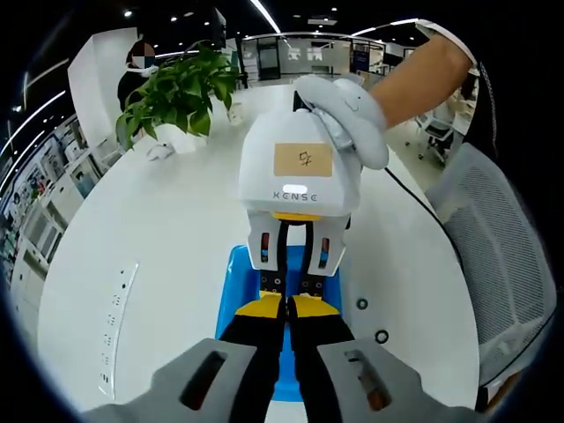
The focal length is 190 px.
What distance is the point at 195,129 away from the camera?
416mm

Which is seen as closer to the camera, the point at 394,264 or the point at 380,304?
the point at 380,304

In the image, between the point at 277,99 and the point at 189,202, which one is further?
the point at 277,99

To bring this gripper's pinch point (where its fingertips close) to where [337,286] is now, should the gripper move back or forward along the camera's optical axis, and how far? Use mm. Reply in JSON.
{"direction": "forward", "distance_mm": 67}

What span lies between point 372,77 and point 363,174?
4.98m

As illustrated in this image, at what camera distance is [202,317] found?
199 millimetres

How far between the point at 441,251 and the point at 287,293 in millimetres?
267

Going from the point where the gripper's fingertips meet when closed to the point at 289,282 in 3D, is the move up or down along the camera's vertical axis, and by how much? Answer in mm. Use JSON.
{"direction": "down", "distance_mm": 31}

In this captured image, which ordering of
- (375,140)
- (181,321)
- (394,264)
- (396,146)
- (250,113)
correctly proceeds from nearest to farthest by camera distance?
(375,140) < (181,321) < (394,264) < (250,113) < (396,146)

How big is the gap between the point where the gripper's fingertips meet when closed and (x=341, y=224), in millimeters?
70

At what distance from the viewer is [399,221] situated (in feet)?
0.94

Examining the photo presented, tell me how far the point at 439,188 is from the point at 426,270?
7.88 inches

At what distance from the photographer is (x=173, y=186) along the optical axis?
40.2 cm

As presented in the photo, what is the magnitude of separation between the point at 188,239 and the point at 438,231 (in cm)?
45.4

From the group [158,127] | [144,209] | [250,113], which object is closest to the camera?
[144,209]

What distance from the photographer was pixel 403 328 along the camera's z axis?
0.17 meters

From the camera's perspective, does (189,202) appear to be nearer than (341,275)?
No

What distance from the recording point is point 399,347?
0.496 feet

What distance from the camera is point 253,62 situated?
4.37 metres

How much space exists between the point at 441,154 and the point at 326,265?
252.7cm

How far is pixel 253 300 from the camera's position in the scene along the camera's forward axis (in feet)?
0.70

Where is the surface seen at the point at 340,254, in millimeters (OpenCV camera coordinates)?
(47, 35, 151)

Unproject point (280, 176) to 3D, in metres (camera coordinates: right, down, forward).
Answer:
(-0.002, -0.016, 0.081)

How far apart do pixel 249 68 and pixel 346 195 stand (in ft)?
21.37

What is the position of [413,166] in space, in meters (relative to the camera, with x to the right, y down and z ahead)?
(1.419, -0.520, 1.667)

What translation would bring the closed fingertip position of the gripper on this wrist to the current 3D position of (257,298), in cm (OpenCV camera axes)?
(-3.9, 4.9, 10.1)

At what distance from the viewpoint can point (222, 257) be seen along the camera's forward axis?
0.26 m
